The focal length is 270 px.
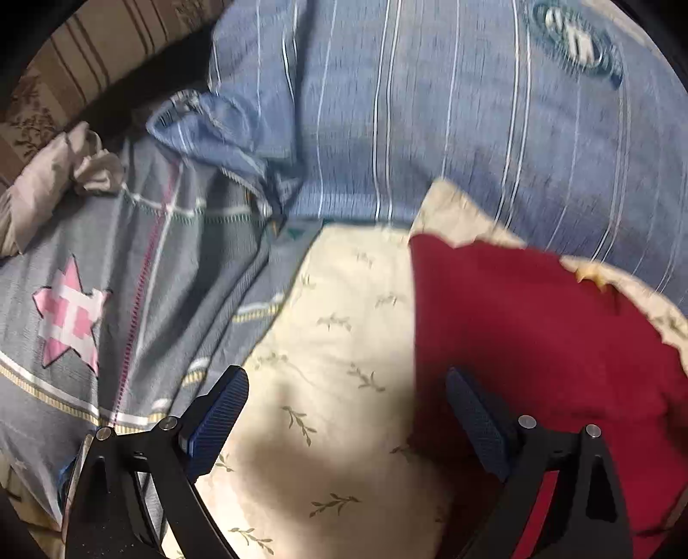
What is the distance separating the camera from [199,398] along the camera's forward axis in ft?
0.276

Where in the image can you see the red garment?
(537,344)

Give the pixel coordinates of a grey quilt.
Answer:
[107,275]

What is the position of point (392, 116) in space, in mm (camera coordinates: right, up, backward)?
(48, 188, -234)

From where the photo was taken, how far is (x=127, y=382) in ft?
0.479

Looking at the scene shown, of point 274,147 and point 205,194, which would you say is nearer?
point 205,194

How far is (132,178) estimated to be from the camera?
192mm

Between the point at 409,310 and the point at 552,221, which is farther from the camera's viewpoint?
the point at 552,221

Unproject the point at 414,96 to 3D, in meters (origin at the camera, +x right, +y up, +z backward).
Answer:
(0.071, 0.208, -0.218)

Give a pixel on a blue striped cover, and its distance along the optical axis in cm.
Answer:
(430,107), 21.9 cm

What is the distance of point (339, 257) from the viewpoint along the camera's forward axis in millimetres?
239

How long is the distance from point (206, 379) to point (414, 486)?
151 millimetres

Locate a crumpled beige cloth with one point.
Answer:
[56,171]

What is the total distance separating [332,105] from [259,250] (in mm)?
189

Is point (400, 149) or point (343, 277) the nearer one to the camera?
point (343, 277)

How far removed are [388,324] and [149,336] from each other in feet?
0.626

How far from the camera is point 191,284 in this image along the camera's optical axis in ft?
0.666

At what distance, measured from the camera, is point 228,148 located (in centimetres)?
25.5

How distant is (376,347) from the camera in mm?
167

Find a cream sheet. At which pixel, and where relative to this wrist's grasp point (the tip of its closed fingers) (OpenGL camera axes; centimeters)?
(326, 344), offset (-1.3, 0.2, -4.1)

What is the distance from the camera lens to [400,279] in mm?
219

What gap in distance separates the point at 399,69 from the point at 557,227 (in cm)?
24.7

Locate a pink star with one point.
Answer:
(71, 316)
